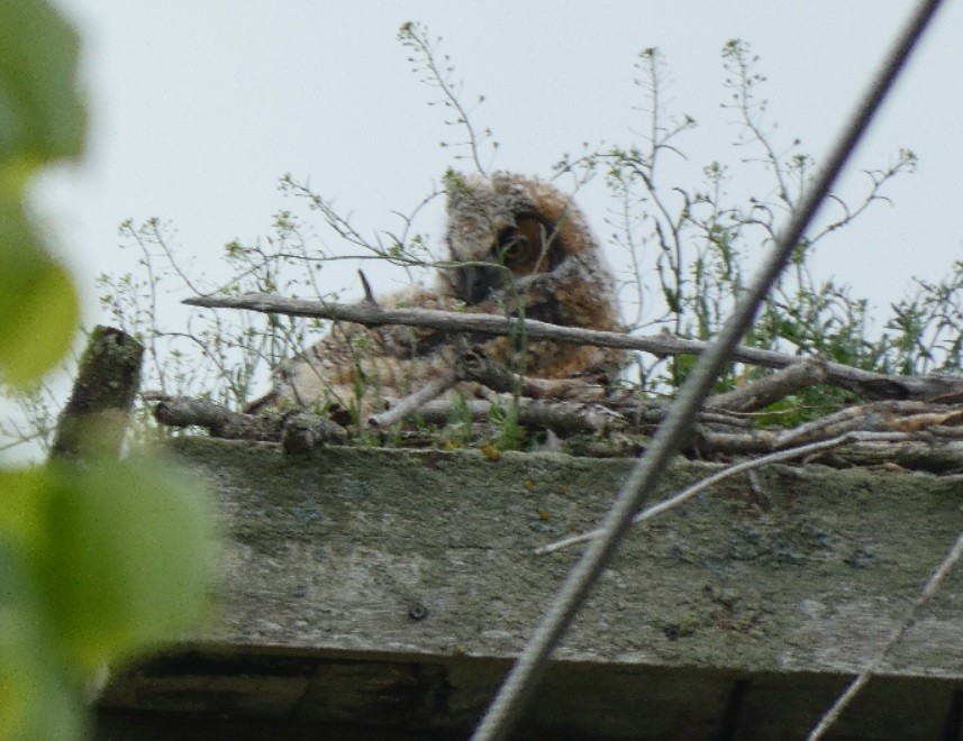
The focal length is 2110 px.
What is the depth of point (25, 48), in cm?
48.1
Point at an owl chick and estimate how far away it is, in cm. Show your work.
Location: (479, 276)
Edges: (256, 408), (593, 239)
Apparent size = sqrt((593 - 256)^2 + (408 - 239)^2) = 377 px
True size: about 42.4 cm
Distance = focal length * true size / apparent size = 2110 * 42.4 / 377 = 237.3 cm
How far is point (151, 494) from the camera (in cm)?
48.4
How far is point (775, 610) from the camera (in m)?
1.00
